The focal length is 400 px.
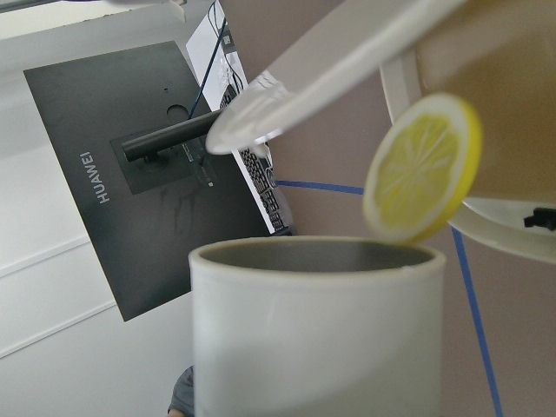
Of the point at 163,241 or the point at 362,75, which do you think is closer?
the point at 362,75

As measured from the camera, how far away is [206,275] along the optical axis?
4.79 inches

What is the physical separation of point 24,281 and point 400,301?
2667mm

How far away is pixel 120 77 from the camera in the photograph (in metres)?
0.84

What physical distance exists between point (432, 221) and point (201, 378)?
0.321 feet

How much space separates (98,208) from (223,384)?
27.81 inches

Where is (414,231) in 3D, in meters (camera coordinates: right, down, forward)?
(0.052, 0.009, 0.155)

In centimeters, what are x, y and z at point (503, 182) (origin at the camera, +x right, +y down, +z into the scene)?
(10.0, -1.1, 17.9)

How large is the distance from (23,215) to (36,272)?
33.3cm

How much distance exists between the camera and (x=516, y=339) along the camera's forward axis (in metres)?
0.37

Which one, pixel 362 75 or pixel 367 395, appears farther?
pixel 362 75

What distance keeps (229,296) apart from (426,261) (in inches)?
3.06

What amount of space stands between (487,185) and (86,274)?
258.6cm

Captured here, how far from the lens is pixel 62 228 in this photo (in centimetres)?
234.7

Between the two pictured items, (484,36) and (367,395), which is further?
(484,36)

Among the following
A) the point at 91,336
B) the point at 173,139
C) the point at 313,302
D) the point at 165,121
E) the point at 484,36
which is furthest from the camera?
the point at 91,336

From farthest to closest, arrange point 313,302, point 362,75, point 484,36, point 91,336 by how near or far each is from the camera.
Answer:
1. point 91,336
2. point 484,36
3. point 362,75
4. point 313,302

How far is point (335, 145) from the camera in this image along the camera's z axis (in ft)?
1.72

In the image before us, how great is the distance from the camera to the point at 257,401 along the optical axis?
110mm

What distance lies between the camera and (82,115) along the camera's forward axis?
78.7cm

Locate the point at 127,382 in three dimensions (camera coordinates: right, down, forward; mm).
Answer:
(-959, 1109, 2535)

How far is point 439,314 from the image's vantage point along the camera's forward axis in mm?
127

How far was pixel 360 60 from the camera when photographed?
0.472 feet
